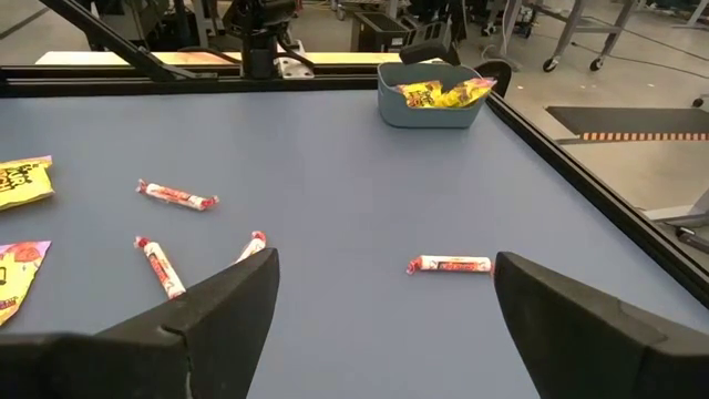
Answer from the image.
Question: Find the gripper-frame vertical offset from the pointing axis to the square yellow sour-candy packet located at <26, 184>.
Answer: down by 0.047 m

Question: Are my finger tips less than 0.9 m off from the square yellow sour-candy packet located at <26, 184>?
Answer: yes

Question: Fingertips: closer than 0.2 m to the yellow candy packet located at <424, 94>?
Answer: no

